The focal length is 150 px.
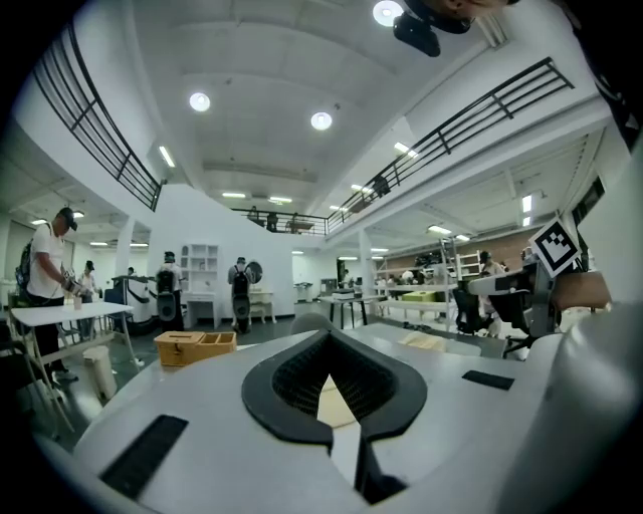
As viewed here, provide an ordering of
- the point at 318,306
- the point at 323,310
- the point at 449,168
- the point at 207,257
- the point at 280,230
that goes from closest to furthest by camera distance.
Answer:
the point at 449,168 < the point at 207,257 < the point at 323,310 < the point at 318,306 < the point at 280,230

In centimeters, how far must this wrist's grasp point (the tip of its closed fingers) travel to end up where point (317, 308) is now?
524.5

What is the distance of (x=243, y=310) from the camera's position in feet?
8.27

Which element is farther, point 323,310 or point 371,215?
point 323,310

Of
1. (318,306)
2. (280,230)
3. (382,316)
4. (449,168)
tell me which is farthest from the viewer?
(280,230)

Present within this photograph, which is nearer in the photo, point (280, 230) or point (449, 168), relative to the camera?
point (449, 168)

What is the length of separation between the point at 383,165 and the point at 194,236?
6.94 meters

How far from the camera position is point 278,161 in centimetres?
559.3

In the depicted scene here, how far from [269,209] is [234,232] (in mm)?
5759

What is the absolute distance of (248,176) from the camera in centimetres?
620.5

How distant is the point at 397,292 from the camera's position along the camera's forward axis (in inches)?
182.07

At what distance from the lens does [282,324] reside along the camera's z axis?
10.514 feet

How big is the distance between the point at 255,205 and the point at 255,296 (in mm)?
6772

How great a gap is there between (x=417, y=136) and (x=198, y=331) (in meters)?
6.21

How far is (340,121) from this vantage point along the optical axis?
396.7cm

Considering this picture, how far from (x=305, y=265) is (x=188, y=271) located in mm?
4593

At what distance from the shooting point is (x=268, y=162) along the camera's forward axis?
5567mm

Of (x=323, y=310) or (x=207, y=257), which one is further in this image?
(x=323, y=310)

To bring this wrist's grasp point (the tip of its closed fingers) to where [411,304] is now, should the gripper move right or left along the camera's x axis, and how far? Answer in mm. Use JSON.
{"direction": "right", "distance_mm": 1857}

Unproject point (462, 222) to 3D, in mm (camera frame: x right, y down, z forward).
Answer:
(4522, -1097, 3987)

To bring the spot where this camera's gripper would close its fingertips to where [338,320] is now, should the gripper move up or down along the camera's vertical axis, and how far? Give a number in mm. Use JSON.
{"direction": "down", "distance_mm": 1486}

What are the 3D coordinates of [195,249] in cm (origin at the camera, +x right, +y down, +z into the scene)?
(-315.4, -14.1, 299.8)

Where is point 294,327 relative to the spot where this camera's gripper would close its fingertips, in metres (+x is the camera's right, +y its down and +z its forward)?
(-0.220, 0.438, 0.848)

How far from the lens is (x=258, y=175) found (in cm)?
623.5

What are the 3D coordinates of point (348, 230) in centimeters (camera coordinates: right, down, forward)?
(68.7, -78.8, 472.2)

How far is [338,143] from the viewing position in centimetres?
484.1

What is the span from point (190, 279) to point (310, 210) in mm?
7016
